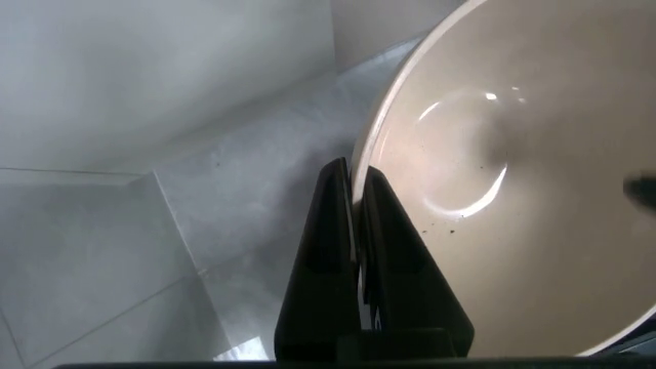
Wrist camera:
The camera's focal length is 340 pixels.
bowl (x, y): x=492, y=185
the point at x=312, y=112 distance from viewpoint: 70.0 centimetres
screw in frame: NO
